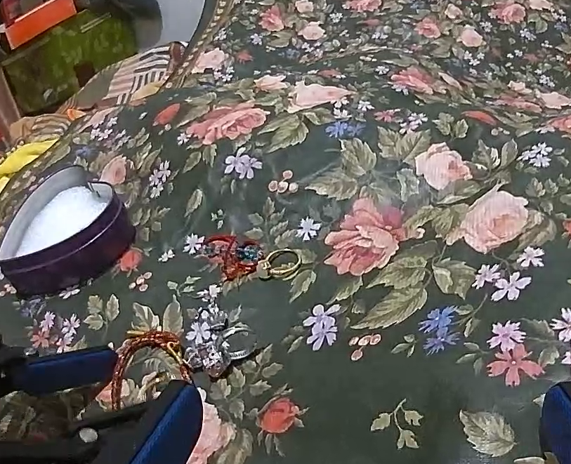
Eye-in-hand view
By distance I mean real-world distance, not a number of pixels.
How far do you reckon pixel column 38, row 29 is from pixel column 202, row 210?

60.1 inches

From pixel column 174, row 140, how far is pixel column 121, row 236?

3.7 inches

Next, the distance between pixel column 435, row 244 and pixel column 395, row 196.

2.3 inches

